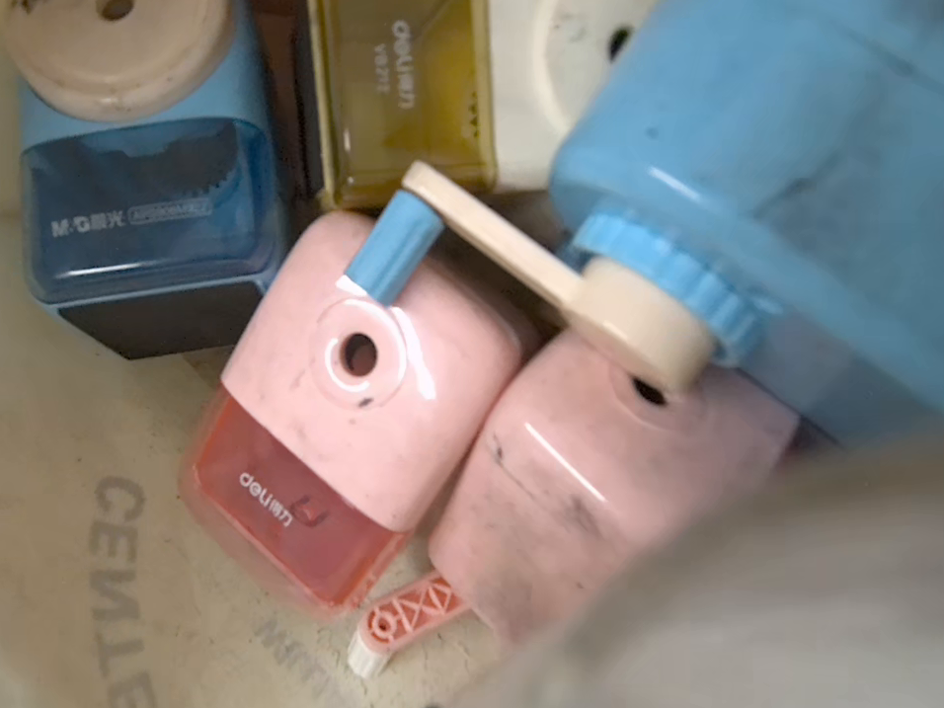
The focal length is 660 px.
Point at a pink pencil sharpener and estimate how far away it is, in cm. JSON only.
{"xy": [356, 395], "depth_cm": 12.1}
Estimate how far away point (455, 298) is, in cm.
11.9
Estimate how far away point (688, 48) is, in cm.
9.3
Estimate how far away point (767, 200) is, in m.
0.086
